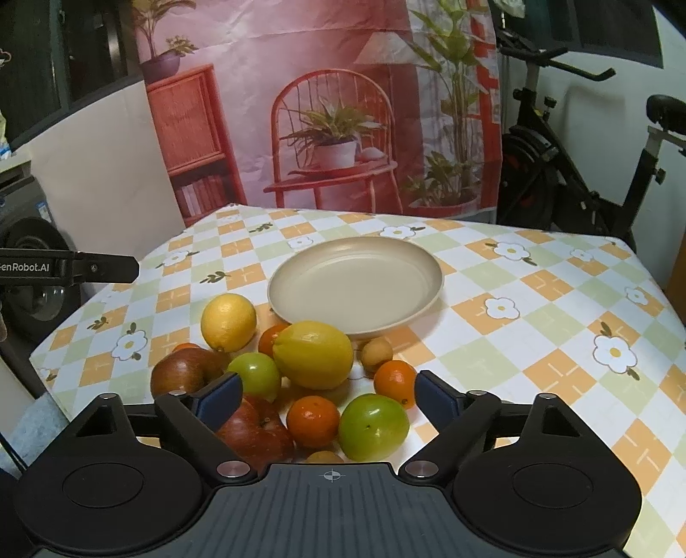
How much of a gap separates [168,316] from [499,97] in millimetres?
1351

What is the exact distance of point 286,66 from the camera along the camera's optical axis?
75.9 centimetres

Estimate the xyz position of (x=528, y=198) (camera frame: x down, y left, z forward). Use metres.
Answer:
(-0.436, -0.861, 1.132)

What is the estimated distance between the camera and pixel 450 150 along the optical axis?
3.442 ft

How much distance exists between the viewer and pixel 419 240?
0.463 meters

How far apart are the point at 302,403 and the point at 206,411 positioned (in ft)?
0.405

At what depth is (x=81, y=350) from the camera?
35.3 centimetres

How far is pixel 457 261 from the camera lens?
0.401 m

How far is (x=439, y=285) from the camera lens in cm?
31.3

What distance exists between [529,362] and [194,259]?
1.704 ft

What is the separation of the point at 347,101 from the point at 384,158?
0.241 m

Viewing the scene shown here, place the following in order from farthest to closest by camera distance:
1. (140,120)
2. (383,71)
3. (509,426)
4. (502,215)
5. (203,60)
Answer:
(502,215), (140,120), (383,71), (203,60), (509,426)

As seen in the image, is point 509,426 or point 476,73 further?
point 476,73

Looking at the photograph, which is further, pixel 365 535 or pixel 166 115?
pixel 166 115

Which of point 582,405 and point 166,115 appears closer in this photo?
point 582,405

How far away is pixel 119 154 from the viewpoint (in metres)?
0.969

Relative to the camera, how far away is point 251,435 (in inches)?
7.11

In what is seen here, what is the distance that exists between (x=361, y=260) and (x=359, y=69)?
0.785 metres

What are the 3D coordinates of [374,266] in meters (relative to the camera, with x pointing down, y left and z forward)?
(-0.042, -0.059, 0.404)

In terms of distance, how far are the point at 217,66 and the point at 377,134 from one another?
56.0cm

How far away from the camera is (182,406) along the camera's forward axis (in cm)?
8.3

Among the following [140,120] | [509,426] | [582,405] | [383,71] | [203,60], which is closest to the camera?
[509,426]

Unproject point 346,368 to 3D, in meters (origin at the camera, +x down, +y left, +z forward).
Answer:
(0.054, -0.014, 0.249)
